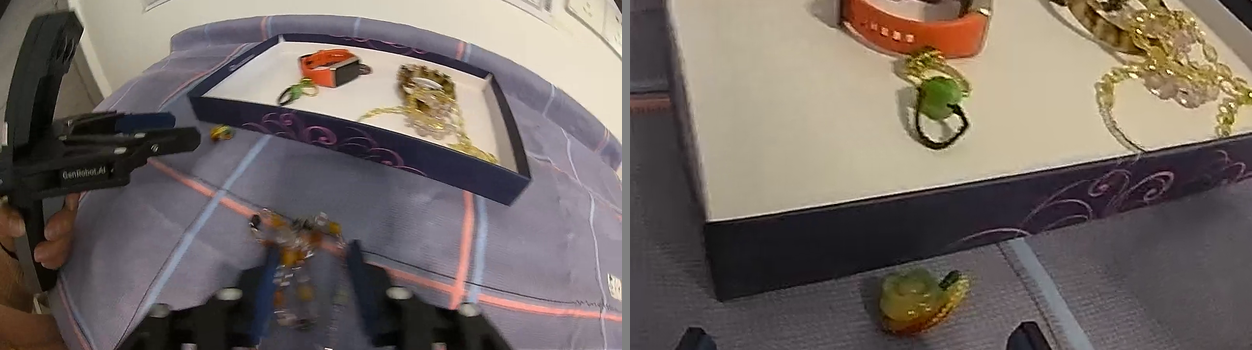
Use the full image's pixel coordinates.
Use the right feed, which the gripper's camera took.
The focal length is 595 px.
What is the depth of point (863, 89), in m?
0.213
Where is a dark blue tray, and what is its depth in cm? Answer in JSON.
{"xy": [983, 224], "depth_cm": 16.1}
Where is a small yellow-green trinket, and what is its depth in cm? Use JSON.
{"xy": [920, 302], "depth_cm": 14.8}
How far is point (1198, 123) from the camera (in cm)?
22.9
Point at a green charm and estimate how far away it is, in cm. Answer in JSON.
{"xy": [939, 103], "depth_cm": 20.2}
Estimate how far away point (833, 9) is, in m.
0.246
